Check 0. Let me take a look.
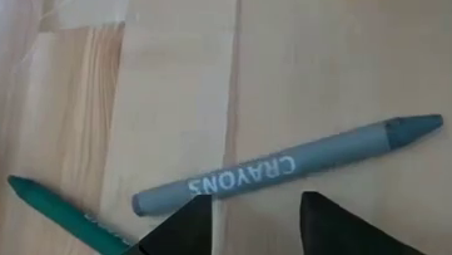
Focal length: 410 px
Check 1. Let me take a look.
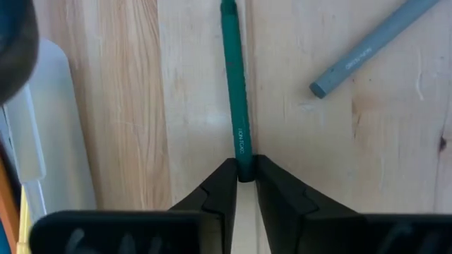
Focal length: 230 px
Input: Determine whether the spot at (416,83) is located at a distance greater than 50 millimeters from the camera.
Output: yes
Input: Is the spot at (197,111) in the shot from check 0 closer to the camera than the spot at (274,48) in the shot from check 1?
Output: no
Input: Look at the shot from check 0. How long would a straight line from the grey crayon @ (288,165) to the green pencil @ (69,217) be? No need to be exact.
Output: 72 millimeters
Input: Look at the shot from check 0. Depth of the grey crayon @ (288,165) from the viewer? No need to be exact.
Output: 111 millimeters
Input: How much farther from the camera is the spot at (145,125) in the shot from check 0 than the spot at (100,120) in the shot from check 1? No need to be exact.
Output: 47 millimeters
